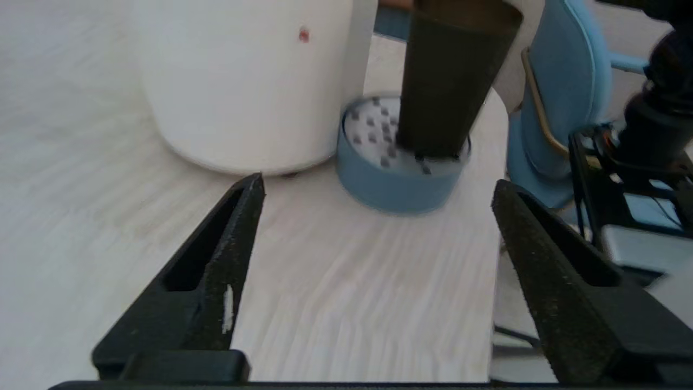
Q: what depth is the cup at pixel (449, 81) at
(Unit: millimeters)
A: roughly 244 mm
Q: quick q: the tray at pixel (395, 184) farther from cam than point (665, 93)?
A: nope
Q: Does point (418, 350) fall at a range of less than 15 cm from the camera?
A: nope
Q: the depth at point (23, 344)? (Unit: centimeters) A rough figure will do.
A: roughly 22 cm
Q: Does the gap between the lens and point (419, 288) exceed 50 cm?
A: nope
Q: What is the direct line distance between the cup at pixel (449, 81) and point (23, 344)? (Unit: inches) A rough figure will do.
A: roughly 13 in
